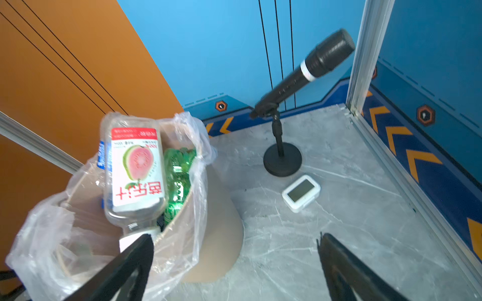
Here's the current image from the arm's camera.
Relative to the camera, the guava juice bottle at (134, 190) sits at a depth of 19.3 cm.
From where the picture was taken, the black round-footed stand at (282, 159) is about 51.0 cm away.
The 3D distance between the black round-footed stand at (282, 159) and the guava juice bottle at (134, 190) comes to 40.7 cm.
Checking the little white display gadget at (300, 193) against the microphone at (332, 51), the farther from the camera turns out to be the little white display gadget.
